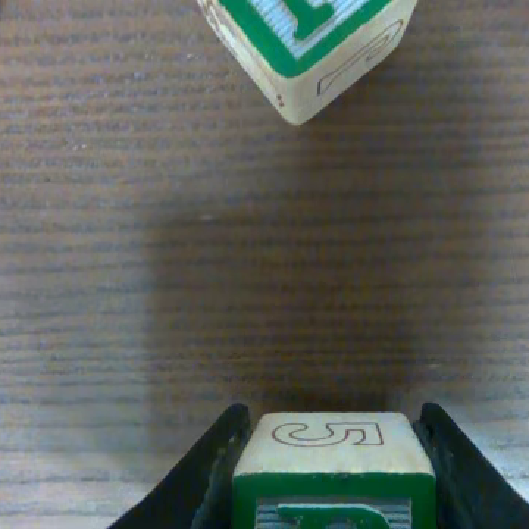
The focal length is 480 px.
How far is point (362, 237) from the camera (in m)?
0.10
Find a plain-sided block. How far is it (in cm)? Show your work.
Location: (332, 470)
Edge pixels: (235, 470), (432, 470)
Span in pixels = 432 - 235 = 197 px
True span ≈ 2.9 cm
Depth = focal length × true span / span in pixels = 480 × 2.9 / 197 = 7.1 cm
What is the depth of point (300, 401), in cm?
10.4
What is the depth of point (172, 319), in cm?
10.3
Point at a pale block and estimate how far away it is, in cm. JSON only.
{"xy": [307, 44], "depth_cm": 7.1}
